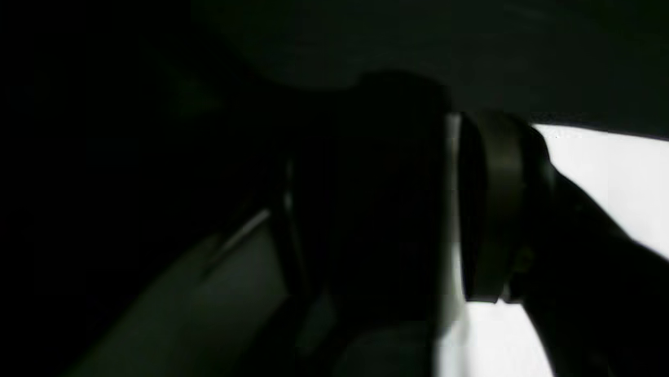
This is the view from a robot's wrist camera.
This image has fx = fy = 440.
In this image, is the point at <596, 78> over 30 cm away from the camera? no
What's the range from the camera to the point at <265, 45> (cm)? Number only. 12.5
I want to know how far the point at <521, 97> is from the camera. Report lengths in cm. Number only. 13.4
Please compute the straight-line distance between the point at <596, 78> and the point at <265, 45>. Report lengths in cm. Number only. 10.7
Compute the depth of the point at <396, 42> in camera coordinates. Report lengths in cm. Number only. 12.8
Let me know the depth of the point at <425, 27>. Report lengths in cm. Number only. 12.8
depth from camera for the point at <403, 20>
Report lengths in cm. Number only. 12.7
